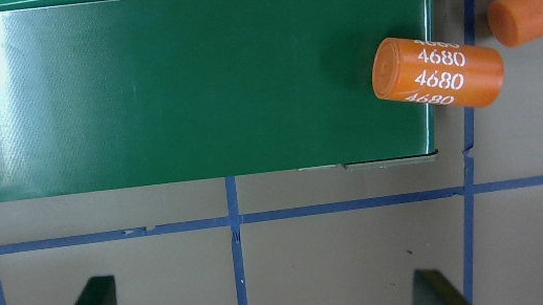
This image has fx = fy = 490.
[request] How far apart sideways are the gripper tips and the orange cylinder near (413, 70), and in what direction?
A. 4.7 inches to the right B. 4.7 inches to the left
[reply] A.
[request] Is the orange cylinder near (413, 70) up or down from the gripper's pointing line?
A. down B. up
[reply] B.
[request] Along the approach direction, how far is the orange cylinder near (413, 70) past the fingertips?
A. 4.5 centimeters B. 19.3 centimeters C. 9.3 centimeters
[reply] B.
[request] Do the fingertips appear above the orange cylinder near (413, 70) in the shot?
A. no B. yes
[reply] A.
